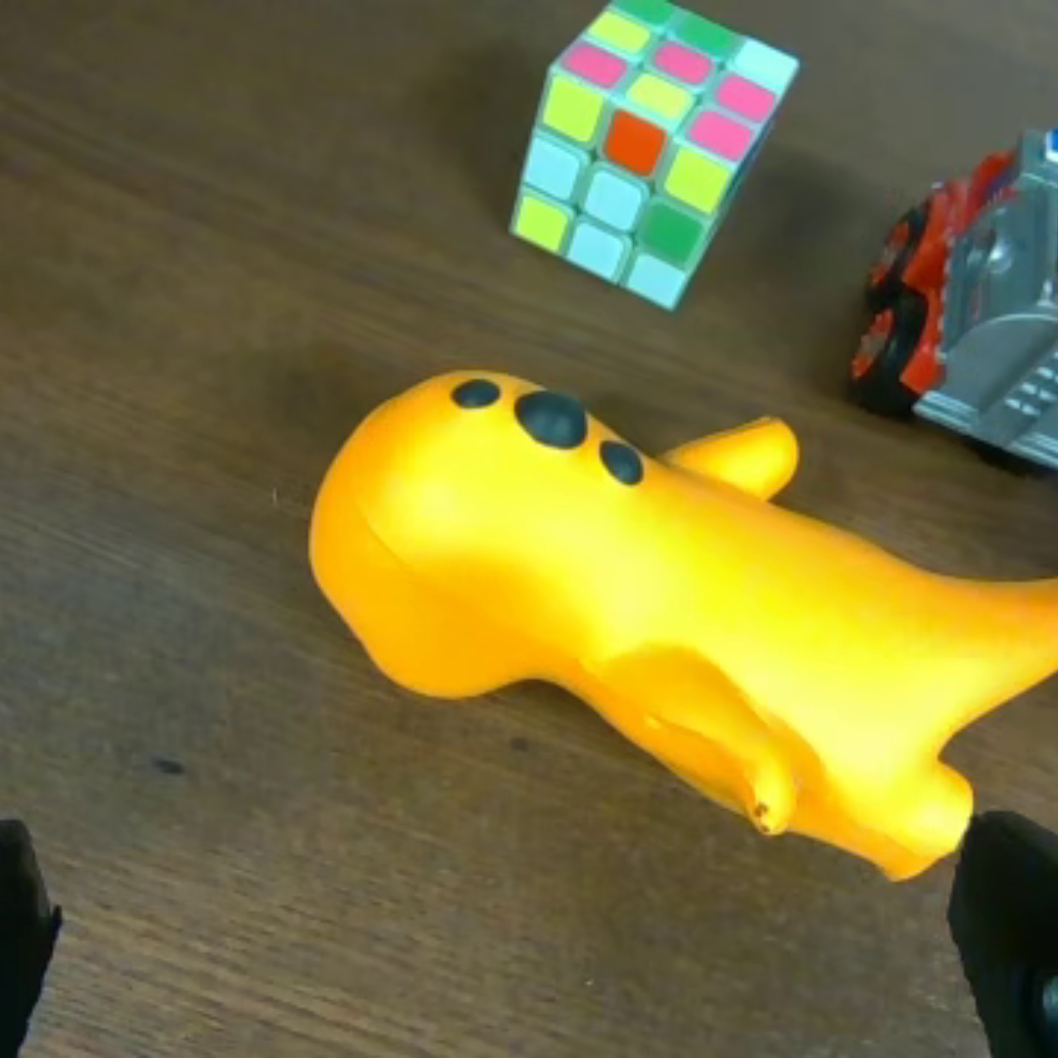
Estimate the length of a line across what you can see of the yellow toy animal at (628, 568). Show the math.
True size ≈ 13.0 cm
Edges: (342, 453), (985, 713)
Apparent size = √((985 − 342)² + (713 − 453)²) = 694 px
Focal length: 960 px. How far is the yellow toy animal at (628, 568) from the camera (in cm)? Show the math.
Depth = focal length × true size ÷ apparent size = 960 × 13.0 ÷ 694 = 18.0 cm
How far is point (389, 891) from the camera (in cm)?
19.4
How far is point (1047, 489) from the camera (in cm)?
28.7
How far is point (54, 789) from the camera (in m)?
0.191
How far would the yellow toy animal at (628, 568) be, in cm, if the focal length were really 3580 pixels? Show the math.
Depth = focal length × true size ÷ apparent size = 3580 × 13.0 ÷ 694 = 67.1 cm
